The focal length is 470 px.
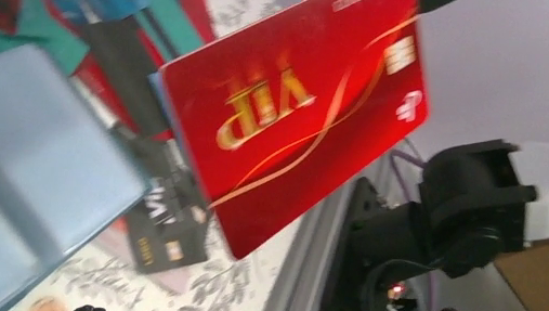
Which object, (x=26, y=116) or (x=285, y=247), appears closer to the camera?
(x=26, y=116)

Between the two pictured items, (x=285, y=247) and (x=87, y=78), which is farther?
(x=285, y=247)

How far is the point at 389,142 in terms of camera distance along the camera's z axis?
5.77 inches

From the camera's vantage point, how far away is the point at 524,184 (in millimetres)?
340

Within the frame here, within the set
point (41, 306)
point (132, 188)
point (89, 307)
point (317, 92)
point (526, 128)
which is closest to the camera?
point (89, 307)

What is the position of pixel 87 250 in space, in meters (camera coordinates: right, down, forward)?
(-0.096, 0.049, 0.236)

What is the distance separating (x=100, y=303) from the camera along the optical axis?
0.750 ft

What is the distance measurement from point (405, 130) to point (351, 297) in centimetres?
26.4

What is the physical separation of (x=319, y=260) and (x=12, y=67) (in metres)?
0.269

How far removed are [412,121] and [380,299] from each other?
0.968 feet

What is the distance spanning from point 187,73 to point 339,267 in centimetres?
32.0

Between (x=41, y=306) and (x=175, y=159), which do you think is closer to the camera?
(x=41, y=306)

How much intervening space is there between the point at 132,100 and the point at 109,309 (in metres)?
0.138

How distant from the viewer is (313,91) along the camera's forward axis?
0.122 metres

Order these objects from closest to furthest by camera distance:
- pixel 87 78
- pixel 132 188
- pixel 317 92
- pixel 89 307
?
pixel 89 307
pixel 317 92
pixel 132 188
pixel 87 78

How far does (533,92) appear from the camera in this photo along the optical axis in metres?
0.624

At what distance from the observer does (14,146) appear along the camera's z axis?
209 mm

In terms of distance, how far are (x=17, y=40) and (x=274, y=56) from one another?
20.7cm

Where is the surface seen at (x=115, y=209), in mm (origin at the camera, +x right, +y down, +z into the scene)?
(-81, 27, 234)

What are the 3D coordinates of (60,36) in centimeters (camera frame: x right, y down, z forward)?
(-13.1, -7.2, 28.1)

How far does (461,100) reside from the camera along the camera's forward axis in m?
0.657

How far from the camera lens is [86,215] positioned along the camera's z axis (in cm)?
22.1

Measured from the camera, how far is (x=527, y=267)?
73.6cm
